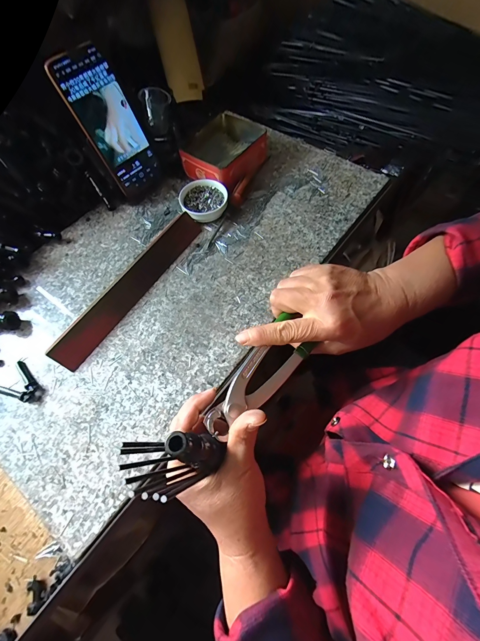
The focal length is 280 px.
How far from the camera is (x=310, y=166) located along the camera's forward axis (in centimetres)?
49.0

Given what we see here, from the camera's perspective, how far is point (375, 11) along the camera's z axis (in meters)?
0.536

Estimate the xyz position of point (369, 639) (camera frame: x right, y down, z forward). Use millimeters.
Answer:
(75, 184, 163)

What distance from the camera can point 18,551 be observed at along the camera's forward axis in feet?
0.935

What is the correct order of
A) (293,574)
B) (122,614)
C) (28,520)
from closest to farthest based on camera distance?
(293,574)
(28,520)
(122,614)

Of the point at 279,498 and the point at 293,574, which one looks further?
the point at 279,498

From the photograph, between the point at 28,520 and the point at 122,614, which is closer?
the point at 28,520

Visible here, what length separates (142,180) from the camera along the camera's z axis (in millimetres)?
450

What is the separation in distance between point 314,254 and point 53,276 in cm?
37.6

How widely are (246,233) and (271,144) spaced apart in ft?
0.732

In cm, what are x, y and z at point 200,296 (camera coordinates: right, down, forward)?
(-5.4, -3.2, 38.1)

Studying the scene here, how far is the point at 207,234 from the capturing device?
0.429 m

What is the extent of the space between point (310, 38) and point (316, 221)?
18.01 inches

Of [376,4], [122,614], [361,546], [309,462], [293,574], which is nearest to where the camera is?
[361,546]

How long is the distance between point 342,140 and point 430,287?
389 millimetres

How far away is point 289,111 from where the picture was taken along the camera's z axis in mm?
555

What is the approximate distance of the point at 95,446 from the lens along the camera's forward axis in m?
0.303

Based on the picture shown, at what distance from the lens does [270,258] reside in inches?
15.92

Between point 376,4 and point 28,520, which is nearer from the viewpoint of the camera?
point 28,520

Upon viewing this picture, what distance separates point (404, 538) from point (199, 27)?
82.2 cm

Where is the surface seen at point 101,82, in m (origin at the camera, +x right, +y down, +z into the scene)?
(-0.181, -0.309, 0.369)

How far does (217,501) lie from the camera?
20.5 cm

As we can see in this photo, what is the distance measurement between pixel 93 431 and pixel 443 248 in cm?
40.5
